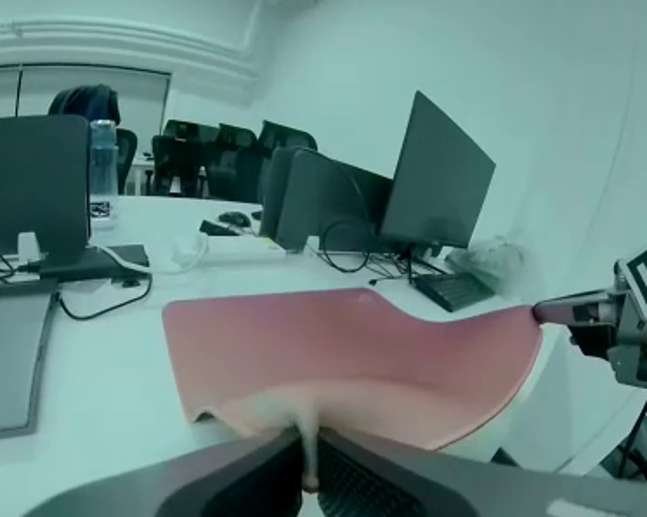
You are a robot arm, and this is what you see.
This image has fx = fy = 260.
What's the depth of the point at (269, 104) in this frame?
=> about 281.9 cm
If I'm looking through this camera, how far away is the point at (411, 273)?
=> about 81.6 cm
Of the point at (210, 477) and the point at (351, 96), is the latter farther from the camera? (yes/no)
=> yes
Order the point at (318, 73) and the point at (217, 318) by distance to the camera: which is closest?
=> the point at (217, 318)
